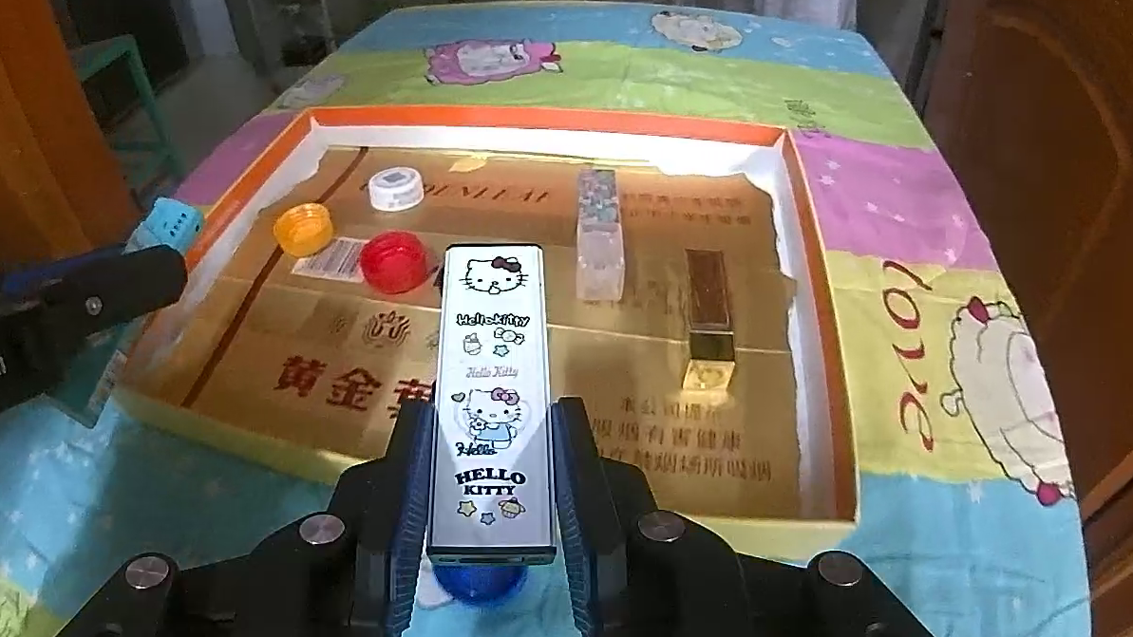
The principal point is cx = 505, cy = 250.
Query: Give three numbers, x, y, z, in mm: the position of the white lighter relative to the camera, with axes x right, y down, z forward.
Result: [0, 46, 107]
